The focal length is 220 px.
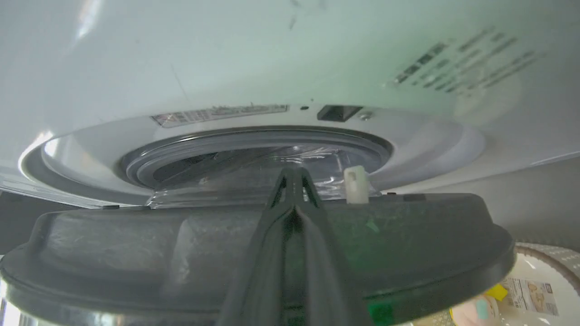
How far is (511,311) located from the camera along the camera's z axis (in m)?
0.399

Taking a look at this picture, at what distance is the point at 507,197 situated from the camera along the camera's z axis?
16.41 inches

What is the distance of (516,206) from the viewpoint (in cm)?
40.1

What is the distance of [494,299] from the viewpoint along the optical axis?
361 mm

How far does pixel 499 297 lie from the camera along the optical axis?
0.407 m
